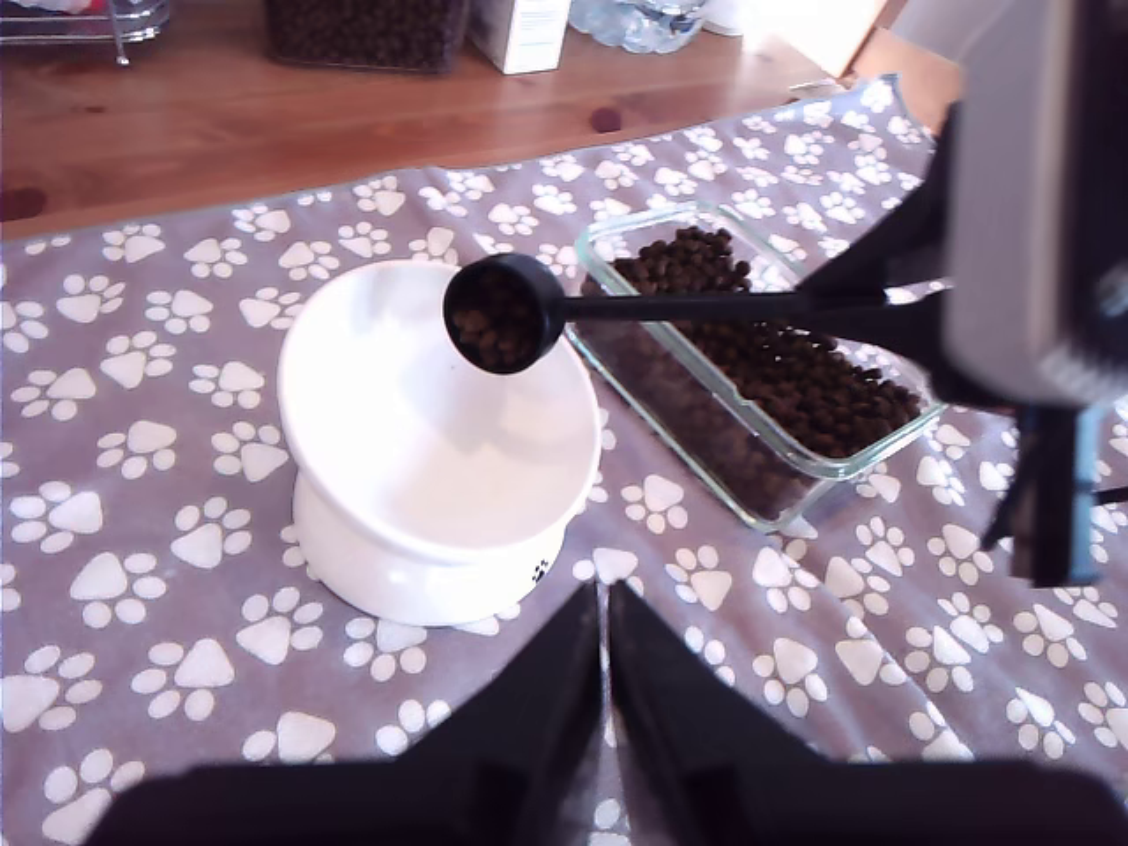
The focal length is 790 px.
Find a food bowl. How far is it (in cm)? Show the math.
Pixel: (445, 471)
Edge pixels: (419, 263), (466, 621)
Span in the image = √((466 - 419)² + (621 - 263)²) = 361 px
True span ≈ 14.9 cm
Depth = focal length · true span / span in the image = 790 · 14.9 / 361 = 32.6 cm
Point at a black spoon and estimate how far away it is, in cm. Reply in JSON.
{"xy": [506, 309], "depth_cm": 31.0}
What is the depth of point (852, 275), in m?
0.256
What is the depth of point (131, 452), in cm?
34.4
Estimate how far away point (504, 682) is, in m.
0.096
